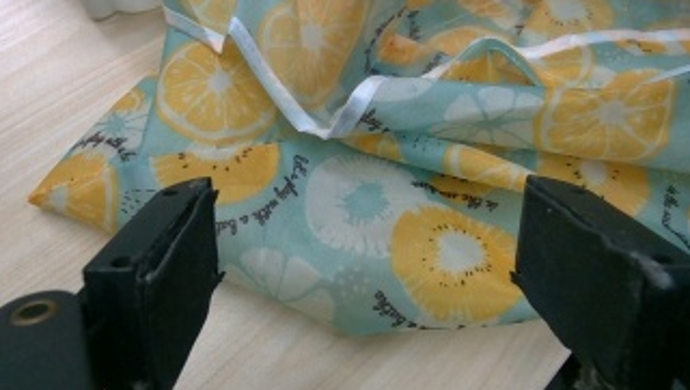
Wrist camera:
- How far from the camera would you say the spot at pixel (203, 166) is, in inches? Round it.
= 7
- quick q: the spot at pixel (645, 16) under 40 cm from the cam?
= Yes.
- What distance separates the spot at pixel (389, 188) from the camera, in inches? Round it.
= 7
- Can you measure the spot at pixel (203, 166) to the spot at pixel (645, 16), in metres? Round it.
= 0.23
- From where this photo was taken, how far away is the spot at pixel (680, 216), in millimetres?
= 191
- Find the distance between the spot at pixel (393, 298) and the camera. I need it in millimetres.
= 153
